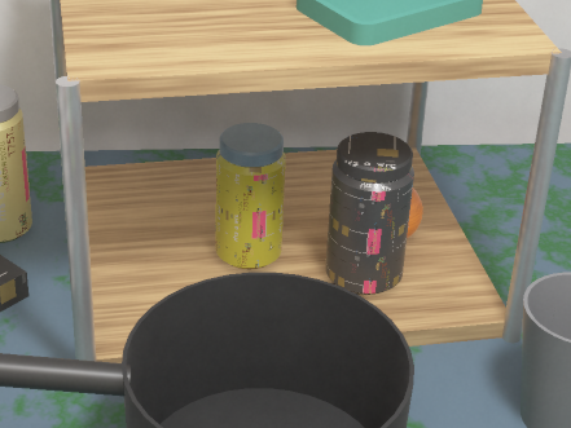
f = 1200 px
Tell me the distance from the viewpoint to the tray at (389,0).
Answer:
about 0.95 m
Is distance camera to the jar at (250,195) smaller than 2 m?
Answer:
yes
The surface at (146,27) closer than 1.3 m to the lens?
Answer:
yes
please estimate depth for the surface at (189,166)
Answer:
about 1.22 m
